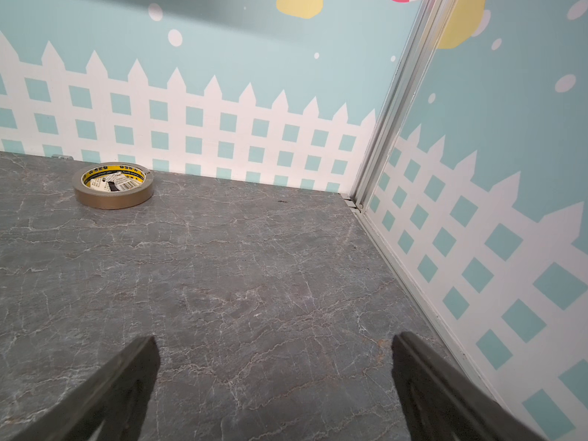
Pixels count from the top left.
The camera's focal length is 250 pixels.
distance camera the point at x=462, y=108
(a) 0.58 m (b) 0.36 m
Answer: b
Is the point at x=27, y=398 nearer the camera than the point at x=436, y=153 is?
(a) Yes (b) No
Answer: a
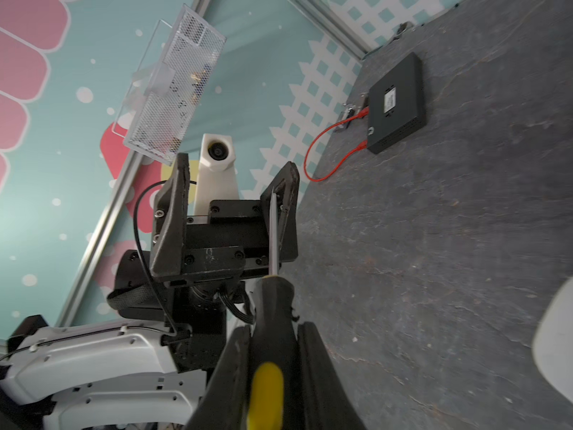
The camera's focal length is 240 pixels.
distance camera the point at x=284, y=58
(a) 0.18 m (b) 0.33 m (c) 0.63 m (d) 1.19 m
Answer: c
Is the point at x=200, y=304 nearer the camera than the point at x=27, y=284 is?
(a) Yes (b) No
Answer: a
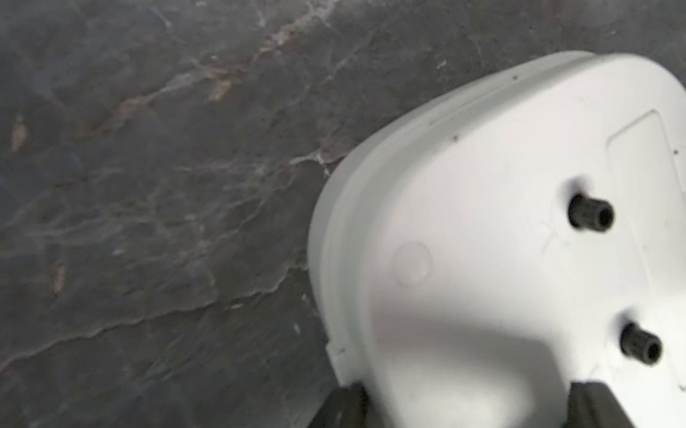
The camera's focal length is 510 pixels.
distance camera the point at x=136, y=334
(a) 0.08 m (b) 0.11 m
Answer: b
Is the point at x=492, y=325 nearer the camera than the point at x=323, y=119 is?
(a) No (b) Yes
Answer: b
